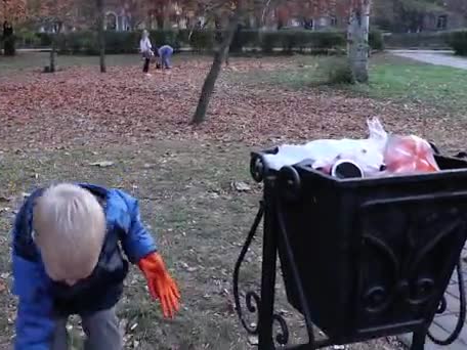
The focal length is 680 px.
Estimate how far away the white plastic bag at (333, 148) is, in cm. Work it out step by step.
Opposite edges: (270, 168), (387, 133)
True span ≈ 37.9 cm
Apparent span = √((387 - 270)² + (168 - 133)²) = 122 px
Distance = focal length · true span / apparent span = 680 · 37.9 / 122 = 211.2 cm
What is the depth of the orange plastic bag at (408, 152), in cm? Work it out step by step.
Opposite edges: (384, 154), (434, 154)
True span ≈ 15.3 cm
Apparent span = 434 - 384 = 50 px
Distance = focal length · true span / apparent span = 680 · 15.3 / 50 = 208.1 cm
